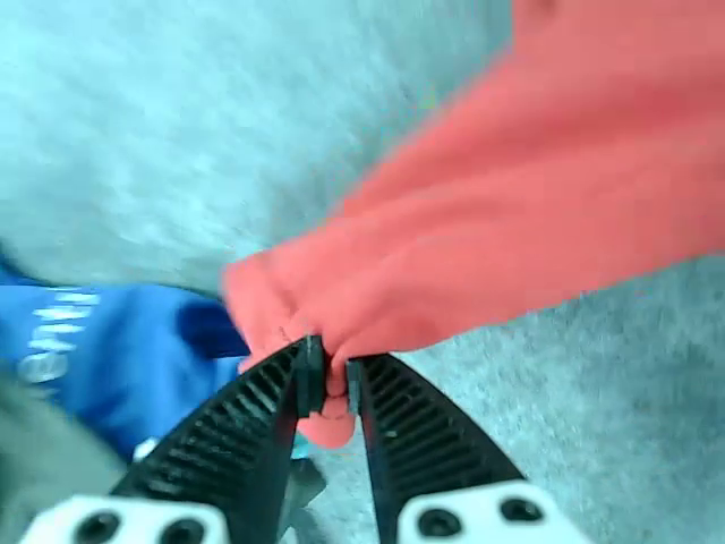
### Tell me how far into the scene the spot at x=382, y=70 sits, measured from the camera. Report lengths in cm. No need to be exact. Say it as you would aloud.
Twenty-three centimetres.

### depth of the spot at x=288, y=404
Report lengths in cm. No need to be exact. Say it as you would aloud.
Eleven centimetres.

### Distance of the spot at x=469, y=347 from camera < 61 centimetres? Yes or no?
Yes.

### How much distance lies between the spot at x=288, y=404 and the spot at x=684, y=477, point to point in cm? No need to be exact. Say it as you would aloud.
Twenty-three centimetres.

